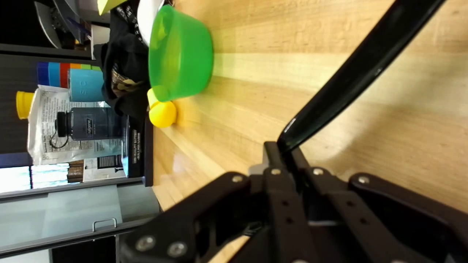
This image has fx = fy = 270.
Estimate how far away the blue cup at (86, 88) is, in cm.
68.3
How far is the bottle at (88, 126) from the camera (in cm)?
70.9
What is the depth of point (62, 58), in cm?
104.5
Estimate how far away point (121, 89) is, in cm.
57.4
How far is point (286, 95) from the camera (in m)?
0.215
